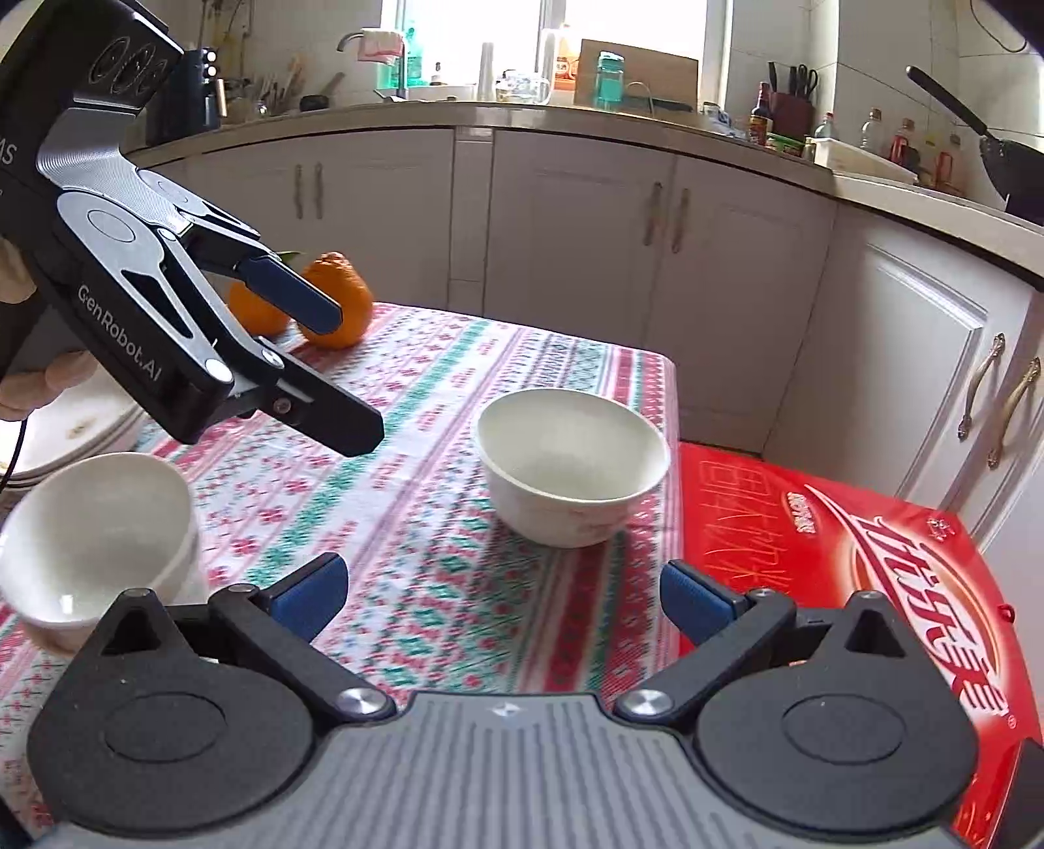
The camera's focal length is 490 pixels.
Operator: Edge to edge, how wide is the plain white bowl located at [571, 461]? Give it in cm. Leave out the unit.
Robot: 10.0
Operator: What distance separates the orange located at [255, 313] from the camera? Give it in cm. Leave out the unit.
Robot: 45.0
Operator: Between the orange located at [255, 313] and the plain white bowl located at [571, 461], how far is it? Give it in cm. Leave out the unit.
Robot: 36.6
